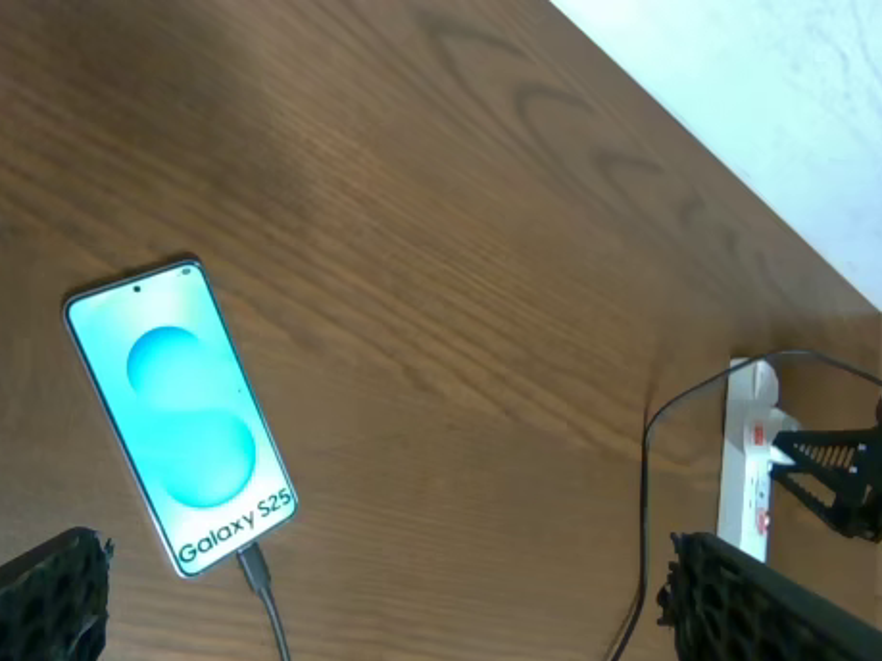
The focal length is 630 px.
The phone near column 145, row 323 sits 237mm from the gripper's fingertips.
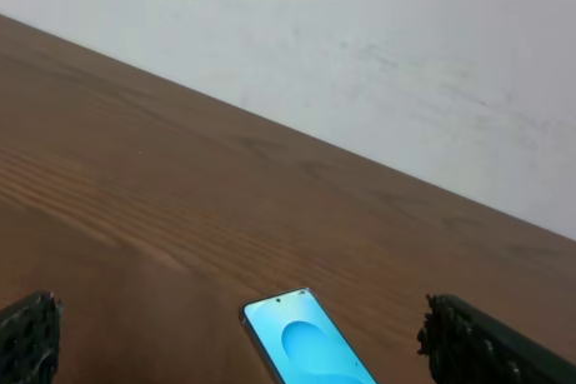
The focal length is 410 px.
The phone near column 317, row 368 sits 212mm from the gripper's fingertips.
